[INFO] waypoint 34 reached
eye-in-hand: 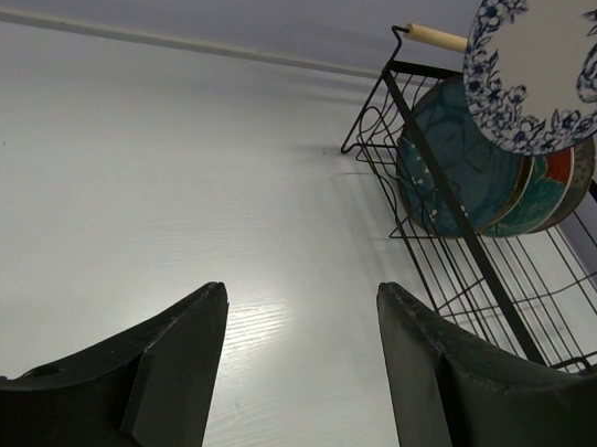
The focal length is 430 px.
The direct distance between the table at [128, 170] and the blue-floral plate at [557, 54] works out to 0.45 m.
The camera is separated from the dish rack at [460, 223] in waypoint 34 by 0.44 m.
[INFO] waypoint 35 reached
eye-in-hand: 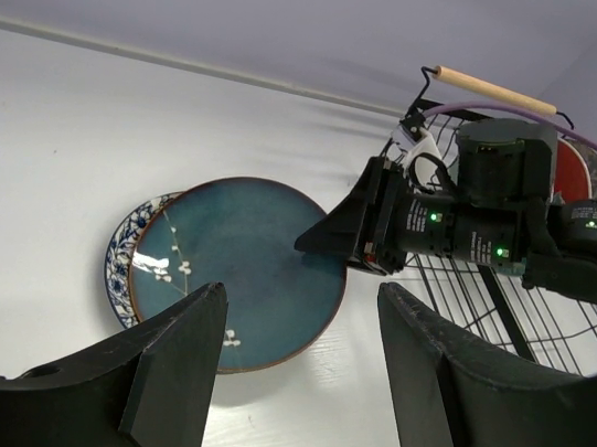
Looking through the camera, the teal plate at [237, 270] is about 0.44 m away.
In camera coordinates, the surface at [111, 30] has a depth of 0.62 m.
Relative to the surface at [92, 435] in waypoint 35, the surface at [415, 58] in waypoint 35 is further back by 0.71 m.
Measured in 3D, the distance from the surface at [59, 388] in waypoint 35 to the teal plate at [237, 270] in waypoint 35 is 0.39 m.
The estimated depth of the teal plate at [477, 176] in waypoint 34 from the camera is 0.53 m.
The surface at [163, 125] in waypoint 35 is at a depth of 0.57 m.
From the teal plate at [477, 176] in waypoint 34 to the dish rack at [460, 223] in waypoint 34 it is 0.12 m.
